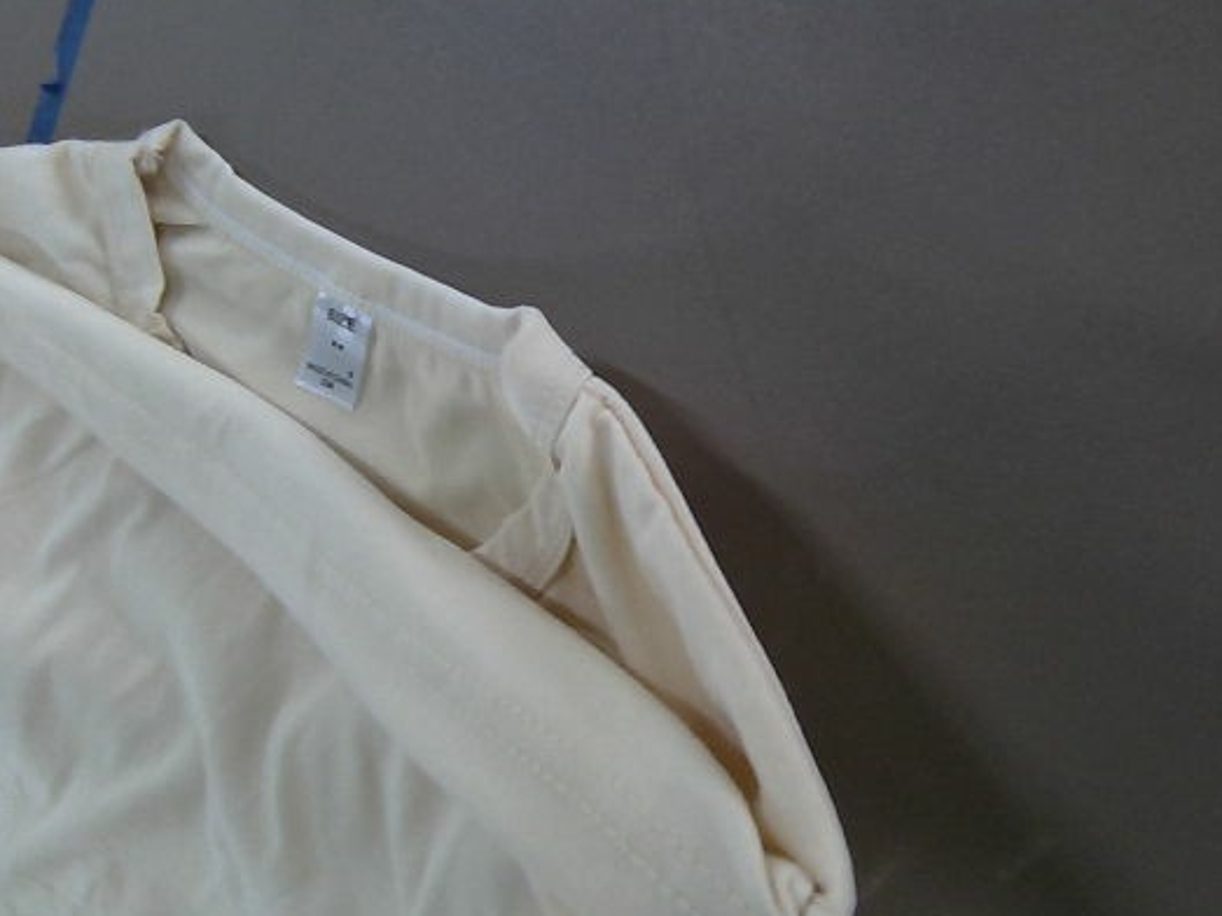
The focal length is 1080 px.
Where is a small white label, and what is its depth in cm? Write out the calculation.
Location: (339, 347)
Edge pixels: (325, 397), (349, 305)
Apparent span = √((349 − 325)² + (397 − 305)²) = 95 px
Real span ≈ 2.4 cm
Distance = focal length × real span ÷ apparent span = 1080 × 2.4 ÷ 95 = 27.3 cm
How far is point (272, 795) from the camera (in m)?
0.280
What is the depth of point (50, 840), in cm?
30.7
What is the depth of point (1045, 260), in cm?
22.1
